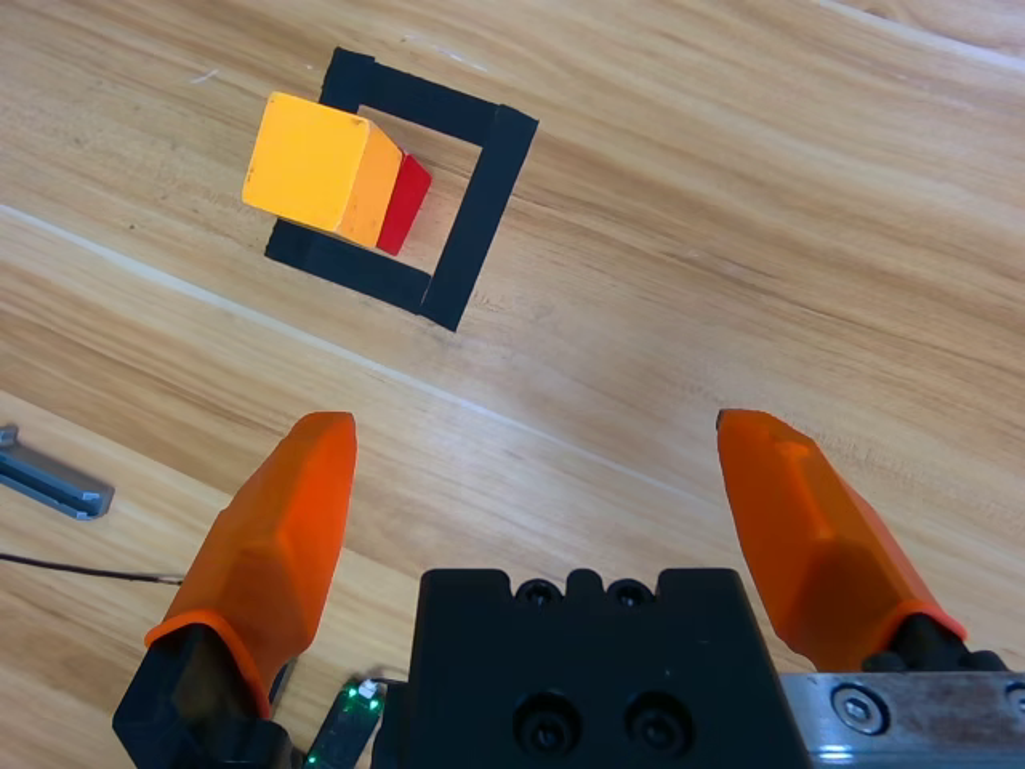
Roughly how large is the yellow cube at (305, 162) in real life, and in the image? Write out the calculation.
True size ~ 5.0 cm
Edges: (255, 147), (391, 190)
Size in pixels = sqrt((391 - 255)**2 + (190 - 147)**2) = 143 px
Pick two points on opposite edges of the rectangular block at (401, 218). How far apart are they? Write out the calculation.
True size ~ 4.1 cm
Edges: (391, 253), (419, 163)
Size in pixels = sqrt((419 - 391)**2 + (253 - 163)**2) = 94 px
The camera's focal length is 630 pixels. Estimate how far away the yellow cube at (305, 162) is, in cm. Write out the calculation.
Depth = focal length * true size / size in pixels = 630 * 5.0 / 143 = 22.0 cm
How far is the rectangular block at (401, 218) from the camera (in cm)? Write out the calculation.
Depth = focal length * true size / size in pixels = 630 * 4.1 / 94 = 27.5 cm
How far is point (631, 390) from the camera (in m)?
0.286
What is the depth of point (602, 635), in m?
0.073
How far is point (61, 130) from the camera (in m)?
0.312
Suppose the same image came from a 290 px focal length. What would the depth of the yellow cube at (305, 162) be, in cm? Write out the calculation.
Depth = focal length * true size / size in pixels = 290 * 5.0 / 143 = 10.1 cm
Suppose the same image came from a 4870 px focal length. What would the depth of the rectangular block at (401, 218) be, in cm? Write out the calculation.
Depth = focal length * true size / size in pixels = 4870 * 4.1 / 94 = 212.4 cm
